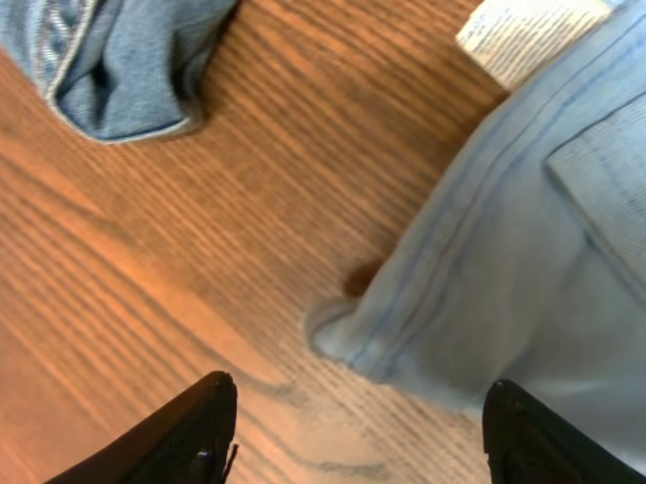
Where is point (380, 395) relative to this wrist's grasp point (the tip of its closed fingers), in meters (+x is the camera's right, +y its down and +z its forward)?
(0.010, 0.013, 0.037)

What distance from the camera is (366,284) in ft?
0.42

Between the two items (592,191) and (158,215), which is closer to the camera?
(592,191)

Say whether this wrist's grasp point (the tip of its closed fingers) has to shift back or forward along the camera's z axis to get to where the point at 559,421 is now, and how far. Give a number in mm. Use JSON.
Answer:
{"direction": "back", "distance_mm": 26}

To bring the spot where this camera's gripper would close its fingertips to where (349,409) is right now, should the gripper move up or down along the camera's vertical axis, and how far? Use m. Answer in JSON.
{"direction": "down", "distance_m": 0.019}

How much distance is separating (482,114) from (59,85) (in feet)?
0.38

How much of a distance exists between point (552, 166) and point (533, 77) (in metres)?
0.02

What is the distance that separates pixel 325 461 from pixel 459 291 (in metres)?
0.07

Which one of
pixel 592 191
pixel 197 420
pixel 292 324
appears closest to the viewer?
pixel 197 420

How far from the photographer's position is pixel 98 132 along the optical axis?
0.424 ft

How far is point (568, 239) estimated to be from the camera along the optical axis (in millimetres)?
103

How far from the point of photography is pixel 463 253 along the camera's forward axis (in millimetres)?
113

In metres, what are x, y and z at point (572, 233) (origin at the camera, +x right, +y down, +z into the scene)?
(0.062, -0.002, 0.102)

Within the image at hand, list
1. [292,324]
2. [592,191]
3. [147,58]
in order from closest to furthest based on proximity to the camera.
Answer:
[592,191] → [147,58] → [292,324]

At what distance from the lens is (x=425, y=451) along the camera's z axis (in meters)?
0.13

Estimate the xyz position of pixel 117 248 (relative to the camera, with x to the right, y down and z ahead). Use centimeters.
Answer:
(-7.6, 0.2, 17.1)

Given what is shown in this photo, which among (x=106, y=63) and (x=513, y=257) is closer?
(x=513, y=257)

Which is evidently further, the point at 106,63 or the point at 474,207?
the point at 106,63

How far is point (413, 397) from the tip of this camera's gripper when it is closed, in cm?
4.0

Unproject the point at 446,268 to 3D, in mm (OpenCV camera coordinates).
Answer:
(33, 7, 114)

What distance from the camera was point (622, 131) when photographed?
9.5 centimetres

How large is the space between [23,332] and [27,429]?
0.05 meters

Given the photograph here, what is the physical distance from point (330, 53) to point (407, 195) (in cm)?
4.6

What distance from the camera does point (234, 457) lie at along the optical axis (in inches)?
6.29

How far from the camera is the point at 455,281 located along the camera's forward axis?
0.376 feet

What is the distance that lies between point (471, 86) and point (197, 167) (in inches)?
3.58

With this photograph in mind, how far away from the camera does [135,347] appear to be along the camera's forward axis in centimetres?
17.4
